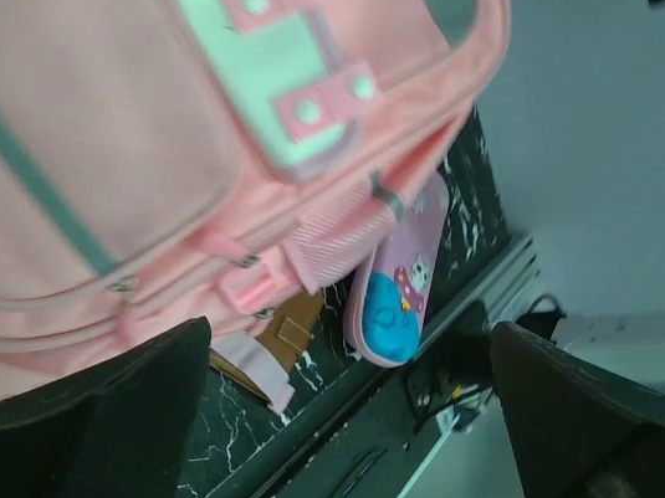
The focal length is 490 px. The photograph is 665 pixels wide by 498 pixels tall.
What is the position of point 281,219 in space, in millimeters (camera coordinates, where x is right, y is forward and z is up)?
(-29, 280, 17)

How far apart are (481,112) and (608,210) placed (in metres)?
0.245

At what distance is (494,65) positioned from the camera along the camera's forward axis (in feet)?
1.026

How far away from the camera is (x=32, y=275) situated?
194 mm

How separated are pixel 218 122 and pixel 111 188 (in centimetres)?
6.3

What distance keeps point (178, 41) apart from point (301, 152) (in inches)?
3.10

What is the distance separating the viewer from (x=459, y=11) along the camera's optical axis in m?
0.286

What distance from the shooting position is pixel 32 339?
19.6cm

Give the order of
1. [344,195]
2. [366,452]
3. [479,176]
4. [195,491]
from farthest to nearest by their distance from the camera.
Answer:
[479,176] → [366,452] → [195,491] → [344,195]

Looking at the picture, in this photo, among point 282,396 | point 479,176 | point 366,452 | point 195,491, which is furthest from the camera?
point 479,176

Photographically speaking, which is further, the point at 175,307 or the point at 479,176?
the point at 479,176

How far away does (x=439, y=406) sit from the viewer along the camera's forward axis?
1.834 feet

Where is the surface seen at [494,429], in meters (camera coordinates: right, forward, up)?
(0.231, 0.672, -0.258)

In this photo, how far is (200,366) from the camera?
0.460 ft

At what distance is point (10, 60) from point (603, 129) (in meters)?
0.706

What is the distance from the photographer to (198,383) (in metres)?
0.139

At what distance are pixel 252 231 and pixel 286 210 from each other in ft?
0.081

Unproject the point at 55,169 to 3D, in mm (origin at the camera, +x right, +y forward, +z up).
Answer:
(-112, 202, 32)

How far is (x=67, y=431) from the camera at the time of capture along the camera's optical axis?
7.6cm

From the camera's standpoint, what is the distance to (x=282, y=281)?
0.309 meters

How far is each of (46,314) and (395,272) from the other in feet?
1.071

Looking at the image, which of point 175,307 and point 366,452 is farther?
point 366,452

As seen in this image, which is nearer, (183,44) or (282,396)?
(183,44)
